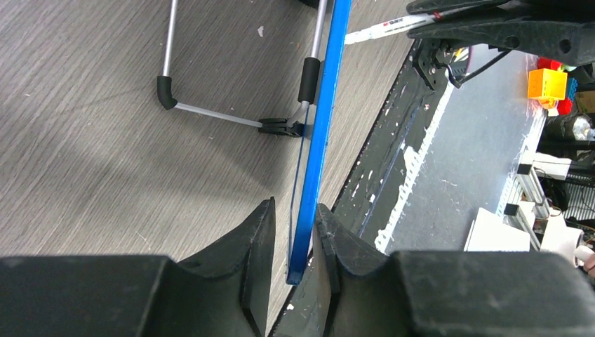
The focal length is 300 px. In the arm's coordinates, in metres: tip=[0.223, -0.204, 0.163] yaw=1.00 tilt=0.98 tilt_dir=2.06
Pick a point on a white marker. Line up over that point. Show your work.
White marker: at (408, 22)
Where the gripper would land: (194, 181)
Offset right in the image ≈ 0.121 m
Offset up in the image ≈ 0.126 m
Image right, in the arm's axes = (cos(yaw), sin(yaw)) = (cos(1.00), sin(1.00)) = (0.540, 0.841)
Image up, in the arm's axes = (-sin(yaw), cos(yaw)) = (-0.841, 0.540)
Move = offset right × image right + offset up × image up = 0.121 × (0.540, 0.841) + 0.126 × (-0.841, 0.540) = (-0.041, 0.170) m
Target = tip + move = (0.223, -0.204) + (-0.041, 0.170) = (0.182, -0.034) m
Length of the move = √((-0.041)² + 0.170²) = 0.175 m
Lined up to begin with (within 0.02 m)? 0.175 ≥ 0.02, so no
